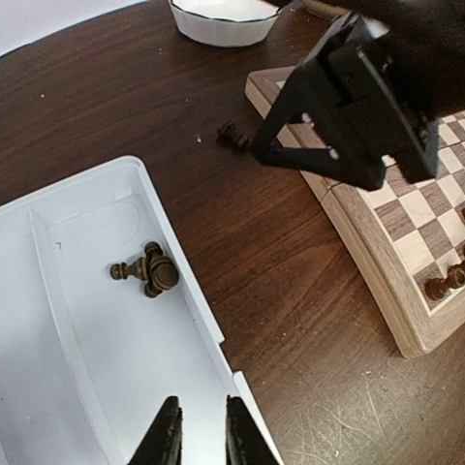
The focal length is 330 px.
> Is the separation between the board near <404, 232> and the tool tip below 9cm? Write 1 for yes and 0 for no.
0
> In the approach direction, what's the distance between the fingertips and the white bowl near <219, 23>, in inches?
12.1in from the fingertips.
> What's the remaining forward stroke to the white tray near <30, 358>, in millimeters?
Around 74mm to go.
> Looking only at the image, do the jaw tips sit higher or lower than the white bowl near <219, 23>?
The jaw tips are lower in the image.
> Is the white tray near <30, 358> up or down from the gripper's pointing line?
The gripper should go down.
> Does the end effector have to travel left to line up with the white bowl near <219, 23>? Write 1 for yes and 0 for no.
0
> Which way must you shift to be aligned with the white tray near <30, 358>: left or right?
Pretty sure it's left.
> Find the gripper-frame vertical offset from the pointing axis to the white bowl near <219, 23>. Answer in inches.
Go 7.1in up.
